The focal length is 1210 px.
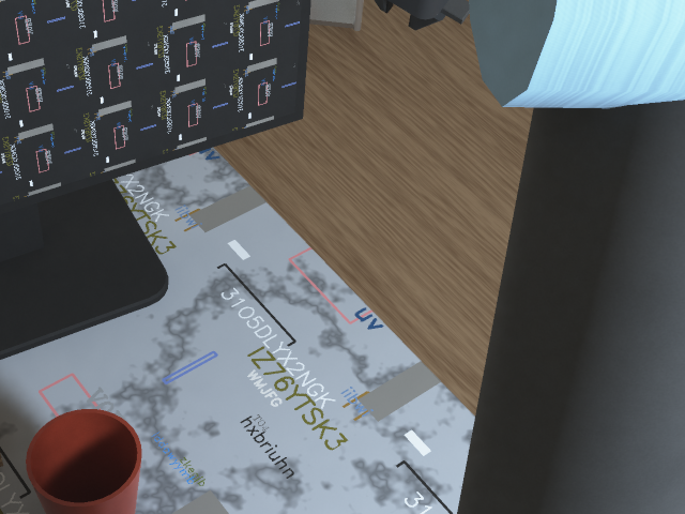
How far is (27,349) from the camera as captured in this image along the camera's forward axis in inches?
38.07

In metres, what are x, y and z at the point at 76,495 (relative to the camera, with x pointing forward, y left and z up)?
(0.870, 0.190, -0.170)

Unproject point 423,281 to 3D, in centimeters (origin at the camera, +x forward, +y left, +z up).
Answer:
(209.4, -13.9, -4.2)

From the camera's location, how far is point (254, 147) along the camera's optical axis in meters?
2.280

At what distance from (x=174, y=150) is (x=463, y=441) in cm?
33.6

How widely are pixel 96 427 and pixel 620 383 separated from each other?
568 millimetres

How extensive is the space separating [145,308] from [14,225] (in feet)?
0.412

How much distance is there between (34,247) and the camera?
102.4 centimetres

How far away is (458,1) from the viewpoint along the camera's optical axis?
764mm

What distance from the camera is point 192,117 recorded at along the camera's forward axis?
993 mm

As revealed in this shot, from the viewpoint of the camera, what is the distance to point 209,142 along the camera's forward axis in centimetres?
102.6

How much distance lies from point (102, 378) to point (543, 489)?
651 mm

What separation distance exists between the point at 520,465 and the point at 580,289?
73 millimetres

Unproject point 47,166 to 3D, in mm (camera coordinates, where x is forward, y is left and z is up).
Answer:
(952, 231, 71)

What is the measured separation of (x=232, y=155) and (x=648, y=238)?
1997 millimetres

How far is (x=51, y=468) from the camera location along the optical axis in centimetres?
83.0

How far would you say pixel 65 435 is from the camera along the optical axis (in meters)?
0.825

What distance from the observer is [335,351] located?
992 mm
